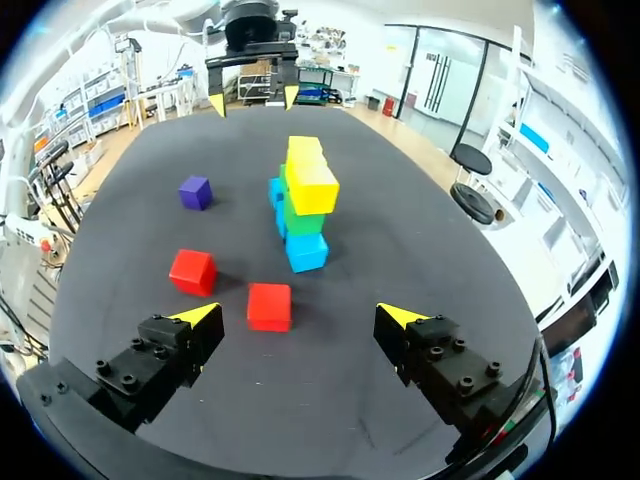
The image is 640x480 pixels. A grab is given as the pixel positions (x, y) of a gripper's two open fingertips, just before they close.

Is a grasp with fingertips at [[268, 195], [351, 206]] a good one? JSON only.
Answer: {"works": true}

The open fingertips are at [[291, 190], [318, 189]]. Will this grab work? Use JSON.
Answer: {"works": false, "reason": "too_narrow"}

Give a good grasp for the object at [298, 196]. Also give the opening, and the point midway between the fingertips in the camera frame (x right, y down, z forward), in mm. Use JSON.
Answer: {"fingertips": [[266, 188], [341, 192]], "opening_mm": 70, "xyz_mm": [-1, -40, 192]}

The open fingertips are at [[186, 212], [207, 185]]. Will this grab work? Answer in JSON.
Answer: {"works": true}

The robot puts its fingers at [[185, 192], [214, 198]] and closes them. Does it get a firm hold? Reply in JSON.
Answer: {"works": true}

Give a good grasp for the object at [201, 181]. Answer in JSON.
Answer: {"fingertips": [[174, 210], [220, 188]]}

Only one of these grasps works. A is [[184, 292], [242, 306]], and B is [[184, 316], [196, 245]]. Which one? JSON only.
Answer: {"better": "B", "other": "finger_hits_object"}

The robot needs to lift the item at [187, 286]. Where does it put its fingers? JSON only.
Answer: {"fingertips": [[164, 278], [231, 282]]}

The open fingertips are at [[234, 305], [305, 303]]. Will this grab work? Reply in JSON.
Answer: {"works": true}

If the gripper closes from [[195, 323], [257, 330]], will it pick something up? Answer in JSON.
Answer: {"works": false, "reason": "finger_hits_object"}

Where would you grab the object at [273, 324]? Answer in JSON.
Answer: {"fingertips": [[238, 310], [302, 313]]}

